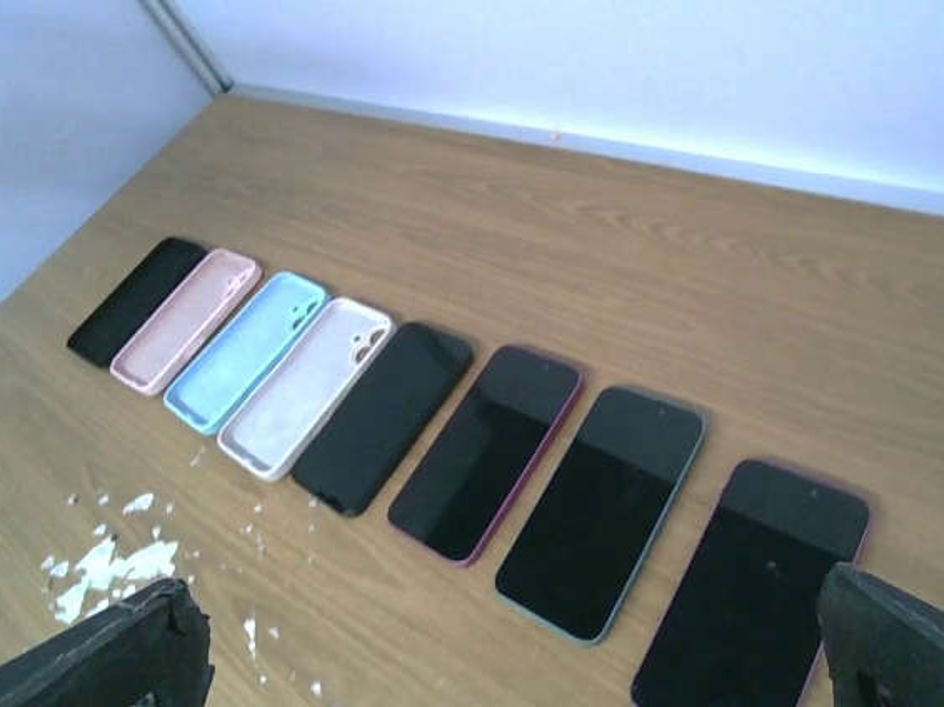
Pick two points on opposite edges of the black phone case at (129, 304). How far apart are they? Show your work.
True size ≈ 15.1 cm
Endpoints: (83, 358), (186, 240)
Apparent size = √((186 - 83)² + (358 - 240)²) = 157 px
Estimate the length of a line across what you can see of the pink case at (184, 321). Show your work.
True size ≈ 15.4 cm
Endpoints: (129, 384), (243, 256)
Apparent size = √((243 - 129)² + (384 - 256)²) = 171 px
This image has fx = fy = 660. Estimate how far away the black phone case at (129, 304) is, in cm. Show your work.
Depth = focal length × true size / apparent size = 660 × 15.1 / 157 = 63.5 cm
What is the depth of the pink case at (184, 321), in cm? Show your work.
Depth = focal length × true size / apparent size = 660 × 15.4 / 171 = 59.4 cm
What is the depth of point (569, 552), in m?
0.361
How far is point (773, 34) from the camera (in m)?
0.407
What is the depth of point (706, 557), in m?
0.338
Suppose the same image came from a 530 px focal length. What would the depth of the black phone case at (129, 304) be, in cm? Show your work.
Depth = focal length × true size / apparent size = 530 × 15.1 / 157 = 51.0 cm
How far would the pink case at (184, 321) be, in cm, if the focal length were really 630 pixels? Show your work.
Depth = focal length × true size / apparent size = 630 × 15.4 / 171 = 56.7 cm
